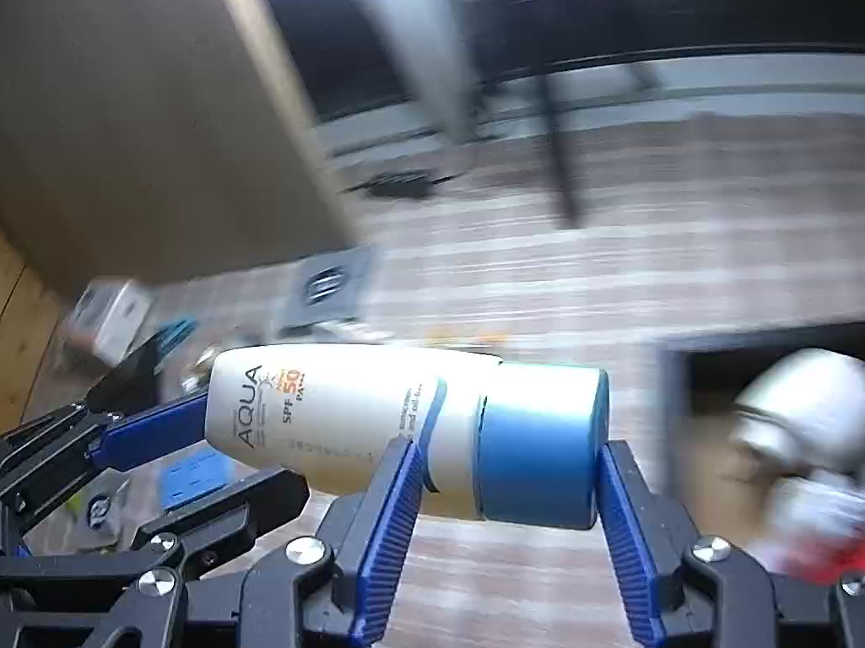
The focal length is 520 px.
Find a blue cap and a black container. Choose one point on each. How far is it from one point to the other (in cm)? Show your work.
Blue cap: pixel (545, 415), depth: about 11.4 cm
Black container: pixel (705, 365), depth: about 23.7 cm
Offset in the image plane: about 8.7 cm
Depth offset = 23.7 - 11.4 = 12.3 cm
Straight-line distance = sqrt(offset in the image plane^2 + depth offset^2) = sqrt(8.7^2 + 12.3^2) = 15.1 cm
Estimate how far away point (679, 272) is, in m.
0.314
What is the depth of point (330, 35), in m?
0.378
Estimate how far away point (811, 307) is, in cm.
27.5
